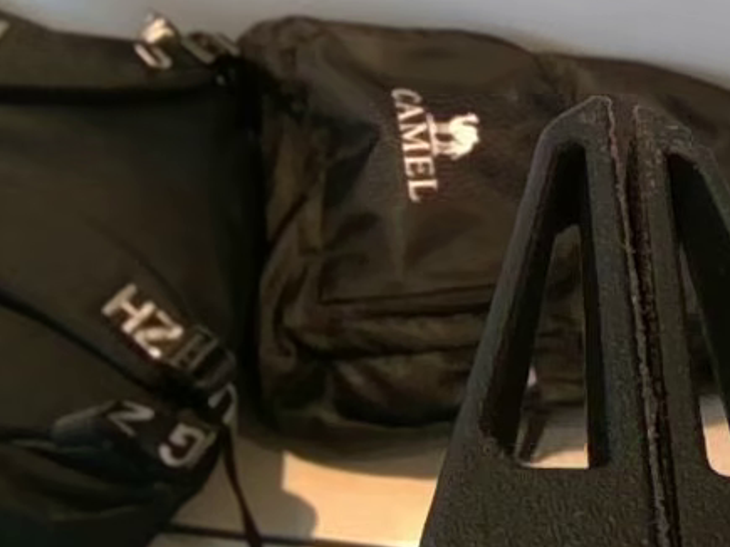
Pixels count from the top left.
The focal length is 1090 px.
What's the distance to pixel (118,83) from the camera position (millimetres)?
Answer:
669 mm
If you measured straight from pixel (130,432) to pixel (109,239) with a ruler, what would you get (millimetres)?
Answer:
102 mm
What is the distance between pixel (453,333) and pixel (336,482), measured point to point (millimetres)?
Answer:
118 mm
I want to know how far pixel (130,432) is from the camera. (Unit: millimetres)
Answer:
544 mm
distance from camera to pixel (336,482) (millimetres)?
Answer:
675 mm
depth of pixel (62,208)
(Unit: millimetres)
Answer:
584 mm
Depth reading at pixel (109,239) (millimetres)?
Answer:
584 mm
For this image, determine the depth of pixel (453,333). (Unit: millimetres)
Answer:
640 mm
